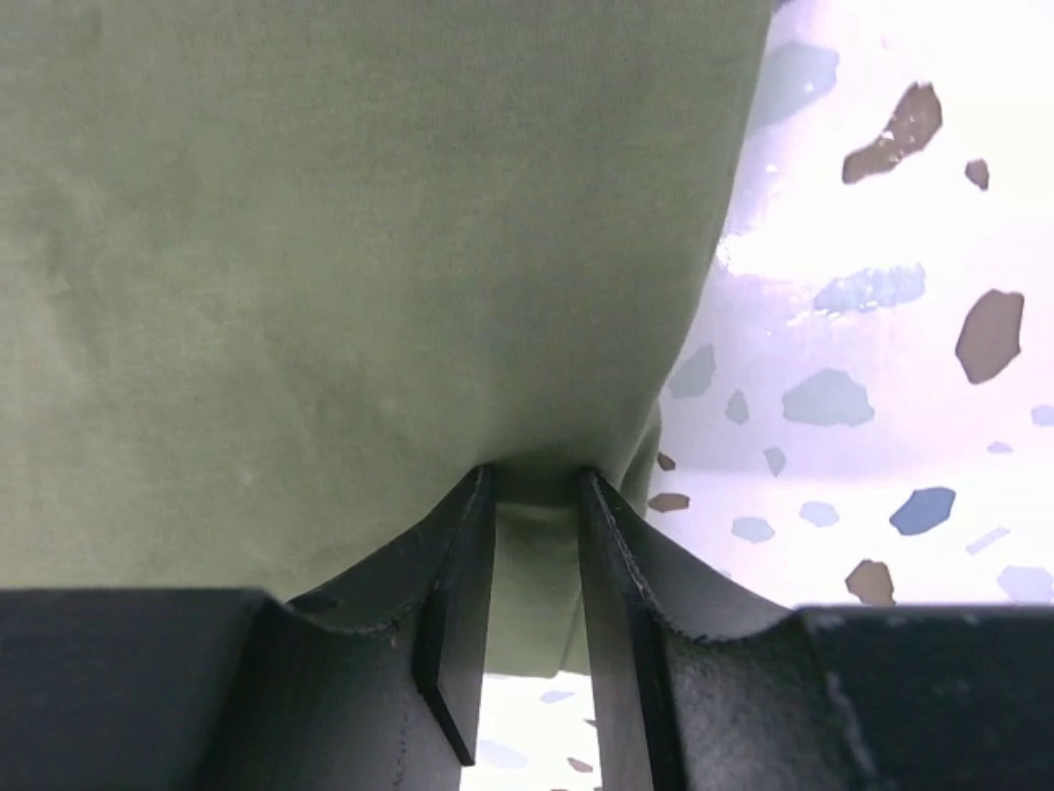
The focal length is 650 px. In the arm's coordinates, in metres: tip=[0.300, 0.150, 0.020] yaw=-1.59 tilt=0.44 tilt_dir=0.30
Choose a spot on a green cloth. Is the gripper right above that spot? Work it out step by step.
Green cloth: at (341, 254)
Where the gripper would land: (534, 483)
Gap right in the picture: about -0.039 m
Gap up in the picture: about 0.052 m
Picture right, in the arm's axes = (cos(yaw), sin(yaw)) = (cos(-1.59), sin(-1.59)) = (-0.019, -1.000)
Picture up, in the arm's axes = (-sin(yaw), cos(yaw)) = (1.000, -0.019)
Move = gap right * picture right + gap up * picture up = -0.039 * (-0.019, -1.000) + 0.052 * (1.000, -0.019) = (0.053, 0.038) m
New position = tip + move = (0.300, 0.150) + (0.053, 0.038) = (0.353, 0.188) m
Distance to move = sqrt(0.053^2 + 0.038^2) = 0.065 m
Lined up (within 0.02 m)? 0.065 >= 0.02, so no
